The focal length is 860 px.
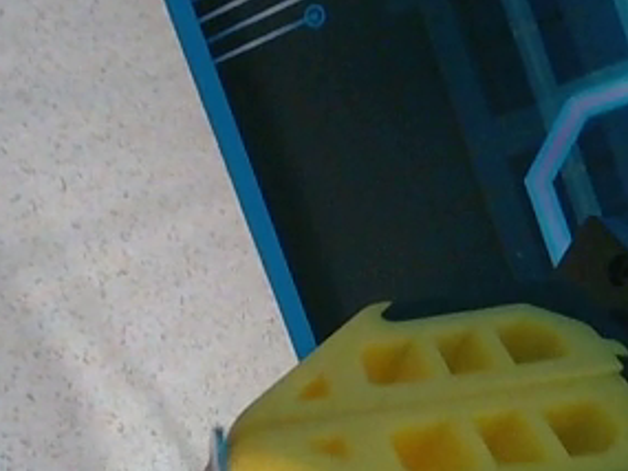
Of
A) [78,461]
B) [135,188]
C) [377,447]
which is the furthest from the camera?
[135,188]

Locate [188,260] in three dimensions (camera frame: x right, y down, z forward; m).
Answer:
(-0.087, 0.018, 0.587)

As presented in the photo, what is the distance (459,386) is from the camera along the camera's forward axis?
13.8cm

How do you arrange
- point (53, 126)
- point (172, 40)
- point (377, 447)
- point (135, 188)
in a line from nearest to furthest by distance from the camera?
point (377, 447), point (53, 126), point (135, 188), point (172, 40)

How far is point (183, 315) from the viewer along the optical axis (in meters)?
0.562

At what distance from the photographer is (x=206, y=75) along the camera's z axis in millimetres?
710

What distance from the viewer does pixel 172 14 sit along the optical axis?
68.5 centimetres

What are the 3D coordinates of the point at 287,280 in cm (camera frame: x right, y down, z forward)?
(-2.4, 3.9, 73.3)

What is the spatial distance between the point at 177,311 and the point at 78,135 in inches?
5.15

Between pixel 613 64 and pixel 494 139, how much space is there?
0.315 ft

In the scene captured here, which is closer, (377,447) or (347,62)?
(377,447)

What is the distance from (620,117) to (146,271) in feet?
1.156

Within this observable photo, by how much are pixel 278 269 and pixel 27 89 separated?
0.297 m

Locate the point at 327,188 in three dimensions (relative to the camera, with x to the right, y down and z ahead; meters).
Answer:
(0.009, -0.039, 0.721)

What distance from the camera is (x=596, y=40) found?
0.630 m

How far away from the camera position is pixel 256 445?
0.127 meters

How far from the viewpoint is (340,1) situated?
68.6 cm

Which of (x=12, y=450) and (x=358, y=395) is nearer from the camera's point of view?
(x=358, y=395)

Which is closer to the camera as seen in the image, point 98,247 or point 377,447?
point 377,447

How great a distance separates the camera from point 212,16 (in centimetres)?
72.7

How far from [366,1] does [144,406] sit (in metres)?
0.365

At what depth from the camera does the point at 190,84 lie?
26.17 inches

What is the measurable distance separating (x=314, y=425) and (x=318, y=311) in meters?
0.617
